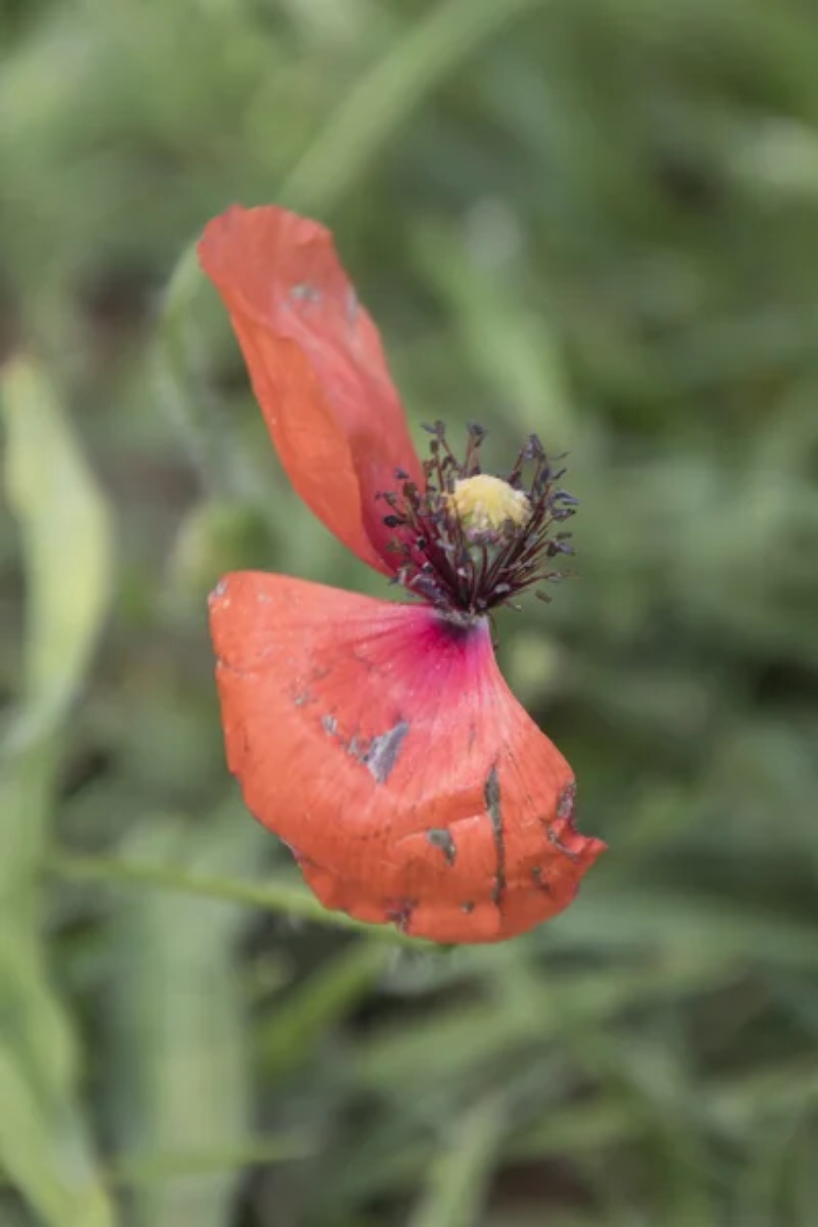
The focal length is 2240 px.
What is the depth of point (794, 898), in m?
0.28
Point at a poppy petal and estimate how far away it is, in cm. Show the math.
Pixel: (395, 761)
Edges: (219, 585), (555, 913)
Size in the image = sqrt((555 - 219)**2 + (913 - 585)**2) = 470 px
True size ~ 3.7 cm
Distance = focal length * true size / size in the image = 2240 * 3.7 / 470 = 17.6 cm
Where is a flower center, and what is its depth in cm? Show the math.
Pixel: (477, 528)
Edges: (397, 559), (567, 493)
Size in the image = sqrt((567 - 397)**2 + (559 - 493)**2) = 182 px
True size ~ 1.6 cm
Distance = focal length * true size / size in the image = 2240 * 1.6 / 182 = 19.7 cm
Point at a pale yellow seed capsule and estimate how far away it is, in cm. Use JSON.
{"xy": [489, 508], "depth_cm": 19.6}
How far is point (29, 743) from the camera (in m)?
0.25
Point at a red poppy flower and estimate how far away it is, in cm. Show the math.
Pixel: (365, 667)
Edges: (285, 213), (463, 937)
Size in the image = sqrt((463 - 285)**2 + (937 - 213)**2) = 746 px
True size ~ 6.2 cm
Distance = focal length * true size / size in the image = 2240 * 6.2 / 746 = 18.6 cm
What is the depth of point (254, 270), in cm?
19.5
